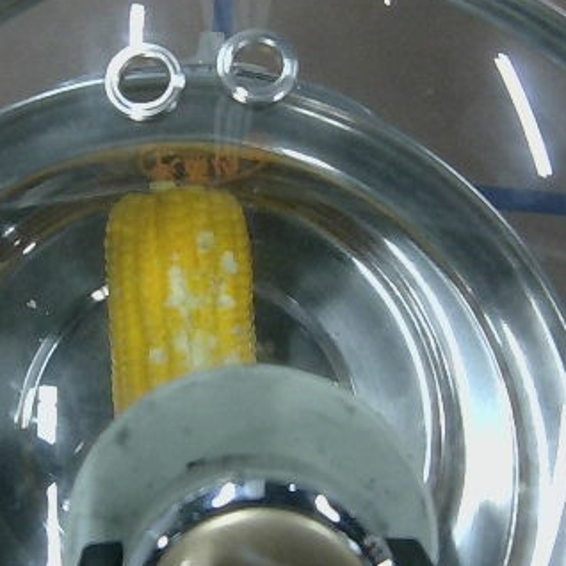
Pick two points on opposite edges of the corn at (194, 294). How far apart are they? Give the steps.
True size ~ 4.8 cm
Edge pixels: (109, 299), (251, 291)
Apparent size = sqrt((251 - 109)**2 + (299 - 291)**2) = 142 px
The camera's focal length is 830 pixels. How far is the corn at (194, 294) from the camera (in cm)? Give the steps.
Distance = focal length * true size / apparent size = 830 * 4.8 / 142 = 28.1 cm
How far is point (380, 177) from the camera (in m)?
0.23
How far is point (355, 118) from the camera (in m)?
0.22
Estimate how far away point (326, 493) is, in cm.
13.5
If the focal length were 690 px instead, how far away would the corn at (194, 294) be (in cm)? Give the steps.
Distance = focal length * true size / apparent size = 690 * 4.8 / 142 = 23.3 cm
